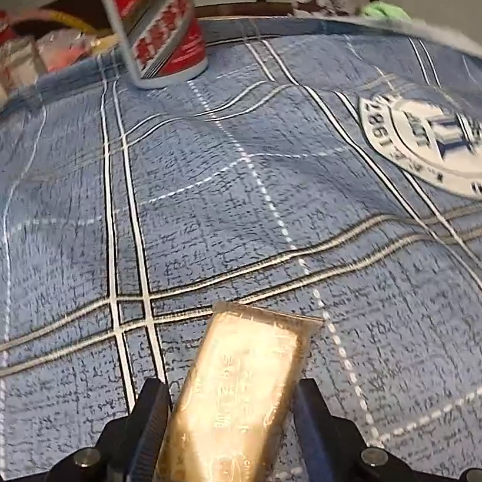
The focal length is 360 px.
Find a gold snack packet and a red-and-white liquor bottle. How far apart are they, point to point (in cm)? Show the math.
Gold snack packet: pixel (233, 426), depth ≈ 11.2 cm
Red-and-white liquor bottle: pixel (151, 9), depth ≈ 21.5 cm
Difference in the image plane ≈ 27.4 cm
Depth difference = 21.5 − 11.2 = 10.3 cm
Straight-line distance = √(difference in the image plane² + depth difference²) = √(27.4² + 10.3²) = 29.3 cm
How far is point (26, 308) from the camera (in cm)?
16.6
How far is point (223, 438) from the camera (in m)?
0.11
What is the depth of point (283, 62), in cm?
24.9
